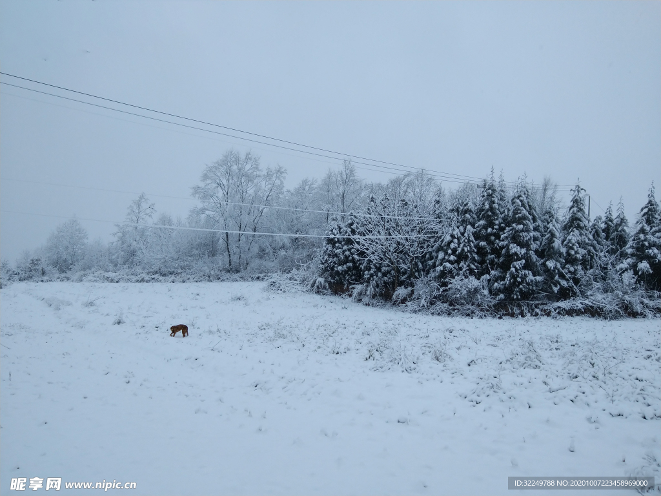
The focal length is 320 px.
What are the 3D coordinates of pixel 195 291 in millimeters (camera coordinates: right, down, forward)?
(-10922, 3519, 25844)

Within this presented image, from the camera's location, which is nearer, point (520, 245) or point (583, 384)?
point (583, 384)

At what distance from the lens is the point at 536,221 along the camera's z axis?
22031 millimetres

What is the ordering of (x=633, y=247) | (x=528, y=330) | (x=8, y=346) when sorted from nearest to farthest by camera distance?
1. (x=8, y=346)
2. (x=528, y=330)
3. (x=633, y=247)

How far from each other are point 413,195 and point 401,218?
15.2 feet

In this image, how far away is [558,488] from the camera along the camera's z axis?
4.48 metres

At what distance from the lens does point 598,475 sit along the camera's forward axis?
15.0 feet

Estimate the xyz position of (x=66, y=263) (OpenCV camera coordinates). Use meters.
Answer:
(-33.69, 2.02, 40.78)

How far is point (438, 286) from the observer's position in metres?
22.0

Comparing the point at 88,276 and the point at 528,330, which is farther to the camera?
the point at 88,276

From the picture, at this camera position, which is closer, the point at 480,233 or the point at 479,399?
the point at 479,399

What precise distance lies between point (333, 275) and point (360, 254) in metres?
3.02

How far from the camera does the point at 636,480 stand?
4.36 meters

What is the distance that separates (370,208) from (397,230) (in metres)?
3.30

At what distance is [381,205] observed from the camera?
85.8ft

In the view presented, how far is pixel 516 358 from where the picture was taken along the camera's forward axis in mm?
8922

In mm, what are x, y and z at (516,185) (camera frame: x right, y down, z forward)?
(13158, -4447, 22609)

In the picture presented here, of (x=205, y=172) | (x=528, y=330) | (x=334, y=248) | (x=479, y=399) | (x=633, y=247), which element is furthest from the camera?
(x=205, y=172)

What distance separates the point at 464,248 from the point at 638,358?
13.6 m

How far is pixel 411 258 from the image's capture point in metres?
24.5

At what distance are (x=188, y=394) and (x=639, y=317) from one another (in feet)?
75.3

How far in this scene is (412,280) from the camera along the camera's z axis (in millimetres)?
24375

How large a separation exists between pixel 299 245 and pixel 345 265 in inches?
623
